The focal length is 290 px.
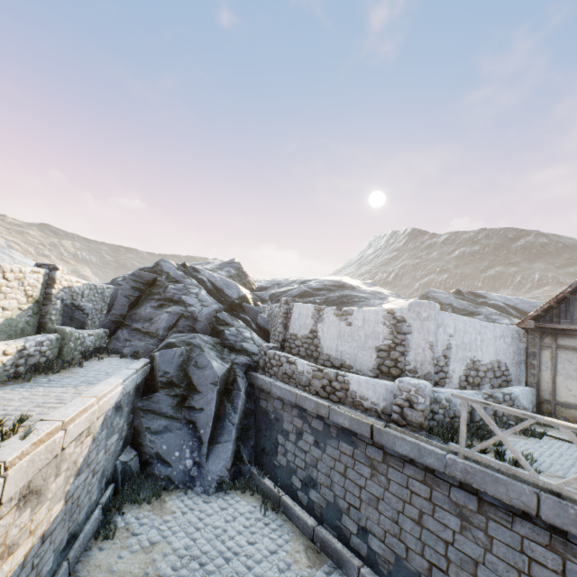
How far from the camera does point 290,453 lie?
29.8 feet

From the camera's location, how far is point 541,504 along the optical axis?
4.59 metres

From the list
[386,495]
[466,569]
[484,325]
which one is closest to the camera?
[466,569]

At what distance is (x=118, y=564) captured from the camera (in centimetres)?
616

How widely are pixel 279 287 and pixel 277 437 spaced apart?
1614cm

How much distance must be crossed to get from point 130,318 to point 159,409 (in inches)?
215

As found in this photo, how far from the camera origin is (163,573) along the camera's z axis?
6074 millimetres

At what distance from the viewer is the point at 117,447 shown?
8.44 meters

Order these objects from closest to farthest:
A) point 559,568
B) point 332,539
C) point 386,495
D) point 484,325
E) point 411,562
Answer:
1. point 559,568
2. point 411,562
3. point 386,495
4. point 332,539
5. point 484,325

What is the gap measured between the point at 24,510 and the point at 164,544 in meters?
3.98

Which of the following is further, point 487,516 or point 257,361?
point 257,361

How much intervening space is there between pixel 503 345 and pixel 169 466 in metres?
11.5

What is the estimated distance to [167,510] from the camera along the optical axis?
7957 mm

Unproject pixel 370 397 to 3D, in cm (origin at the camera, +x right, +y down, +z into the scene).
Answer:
(217, 289, 767)

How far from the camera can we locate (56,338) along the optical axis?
9.01 metres

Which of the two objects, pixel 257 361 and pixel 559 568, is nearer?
pixel 559 568

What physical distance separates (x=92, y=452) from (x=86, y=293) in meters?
8.21

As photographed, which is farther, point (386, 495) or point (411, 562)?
point (386, 495)

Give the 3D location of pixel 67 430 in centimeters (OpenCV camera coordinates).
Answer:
(-382, 245, 498)

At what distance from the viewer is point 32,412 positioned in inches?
215

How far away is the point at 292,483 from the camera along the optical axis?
8.63 m

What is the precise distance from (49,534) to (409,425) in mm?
7224

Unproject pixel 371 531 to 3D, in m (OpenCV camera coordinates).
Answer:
(1.89, 5.52, 6.55)
